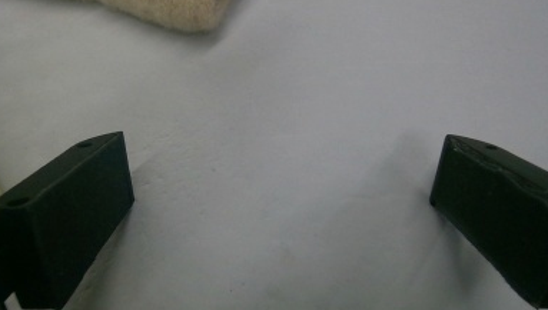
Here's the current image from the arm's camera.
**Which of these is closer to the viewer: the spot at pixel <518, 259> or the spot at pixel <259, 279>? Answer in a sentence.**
The spot at pixel <518, 259> is closer to the camera.

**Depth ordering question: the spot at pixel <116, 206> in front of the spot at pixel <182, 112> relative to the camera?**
yes

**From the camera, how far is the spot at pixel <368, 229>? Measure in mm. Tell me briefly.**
About 96 mm.

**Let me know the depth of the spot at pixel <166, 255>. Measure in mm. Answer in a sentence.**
It's about 88 mm away.

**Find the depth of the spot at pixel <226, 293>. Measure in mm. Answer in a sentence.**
It's roughly 85 mm from the lens.

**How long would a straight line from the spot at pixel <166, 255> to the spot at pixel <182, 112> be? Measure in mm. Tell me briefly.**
About 48 mm.

